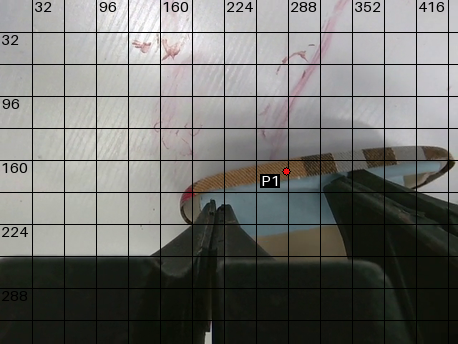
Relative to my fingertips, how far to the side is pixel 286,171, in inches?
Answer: It's 1.4 in to the right.
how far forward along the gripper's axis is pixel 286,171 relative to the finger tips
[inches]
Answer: Approx. 0.4 in.
